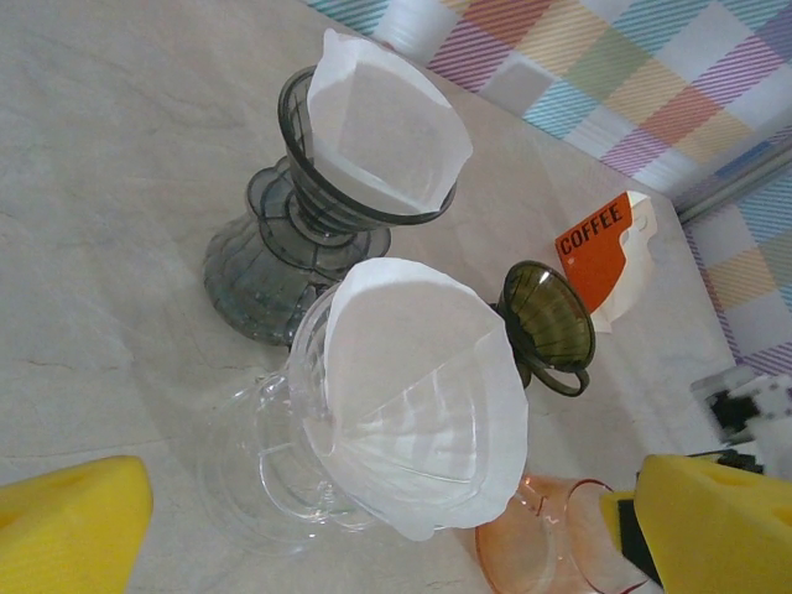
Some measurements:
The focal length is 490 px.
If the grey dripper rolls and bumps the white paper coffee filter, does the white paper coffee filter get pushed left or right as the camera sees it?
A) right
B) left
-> A
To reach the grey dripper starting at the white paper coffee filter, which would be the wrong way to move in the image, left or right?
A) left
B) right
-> B
